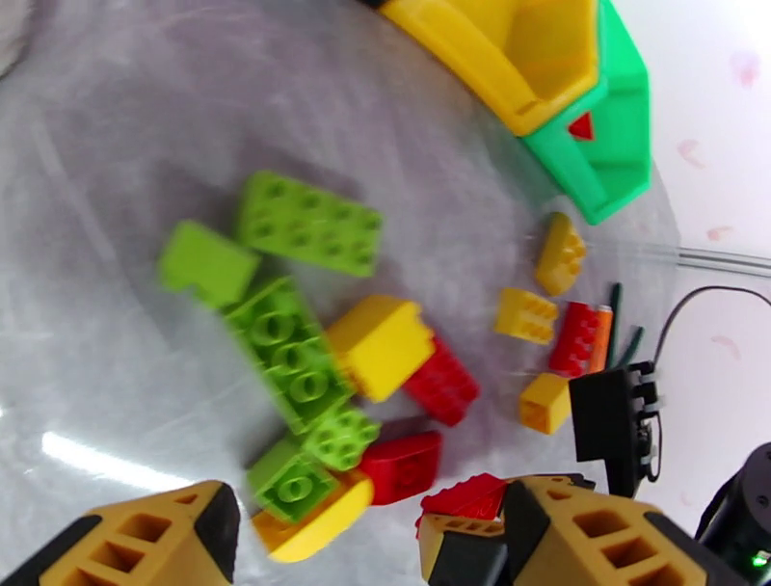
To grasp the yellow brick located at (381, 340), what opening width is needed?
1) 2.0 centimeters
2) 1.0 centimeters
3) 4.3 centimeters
3) 4.3 centimeters
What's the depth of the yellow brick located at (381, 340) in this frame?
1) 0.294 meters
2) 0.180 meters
2) 0.180 meters
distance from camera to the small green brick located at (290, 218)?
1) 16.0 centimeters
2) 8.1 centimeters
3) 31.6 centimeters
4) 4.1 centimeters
1) 16.0 centimeters
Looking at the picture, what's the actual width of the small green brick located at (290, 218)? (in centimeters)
3.0 centimeters
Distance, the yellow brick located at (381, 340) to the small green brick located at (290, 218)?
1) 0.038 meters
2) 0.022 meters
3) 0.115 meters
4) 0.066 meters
4) 0.066 meters
